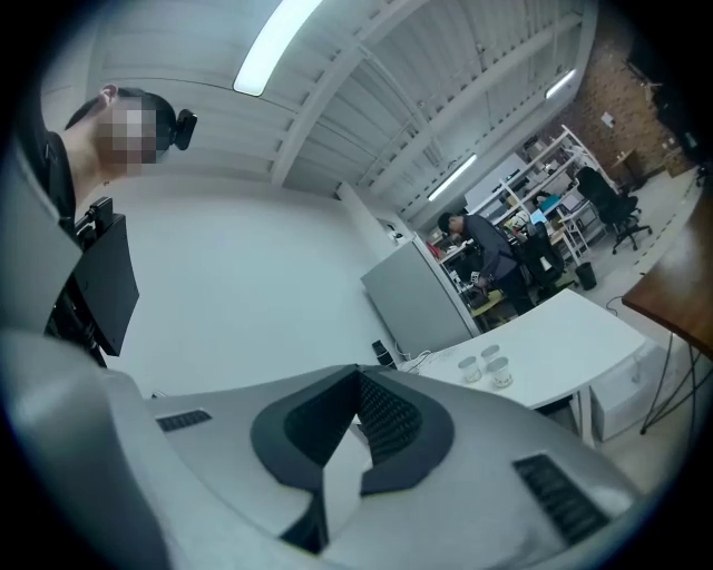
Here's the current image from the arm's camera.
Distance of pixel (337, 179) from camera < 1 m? no
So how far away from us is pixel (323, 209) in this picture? 1.80 m
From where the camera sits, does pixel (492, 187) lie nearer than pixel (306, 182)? no
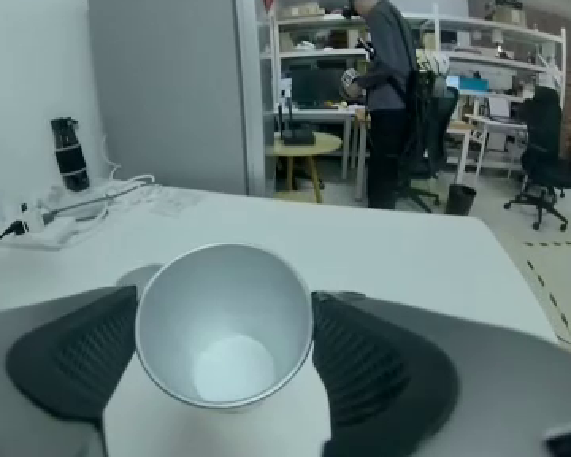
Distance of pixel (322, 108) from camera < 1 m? no
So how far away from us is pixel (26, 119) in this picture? 0.39 m
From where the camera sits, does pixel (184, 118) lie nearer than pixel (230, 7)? no
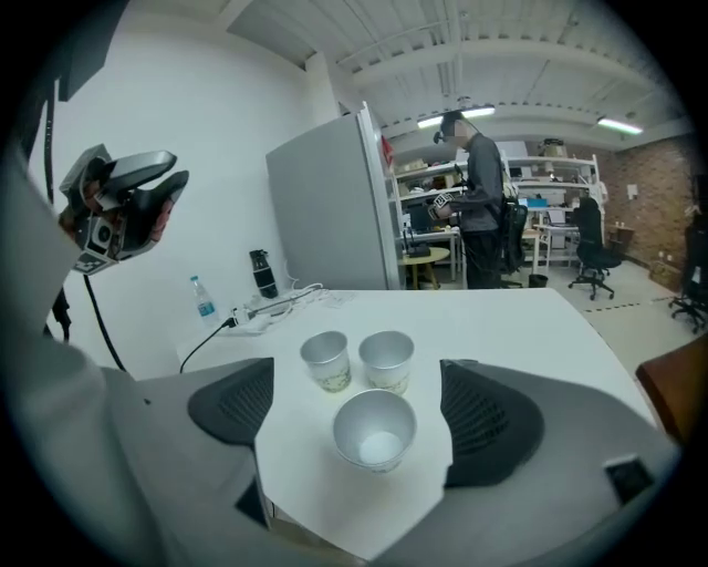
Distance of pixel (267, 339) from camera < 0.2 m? no
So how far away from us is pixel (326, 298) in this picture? 0.66 m
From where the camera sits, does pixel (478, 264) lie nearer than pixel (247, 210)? no
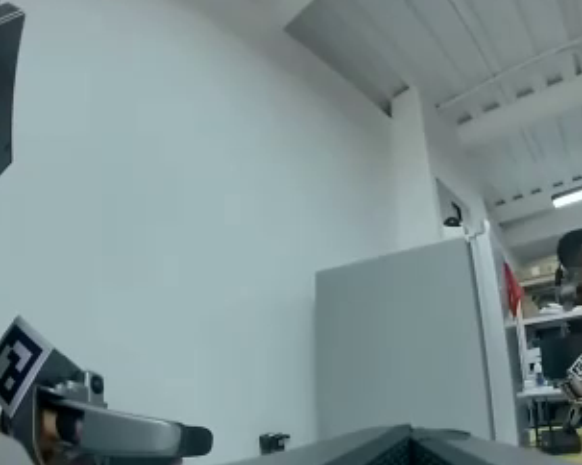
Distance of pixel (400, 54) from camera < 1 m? no
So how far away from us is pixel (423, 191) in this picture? 1.43 m
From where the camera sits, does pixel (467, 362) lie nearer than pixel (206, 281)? yes
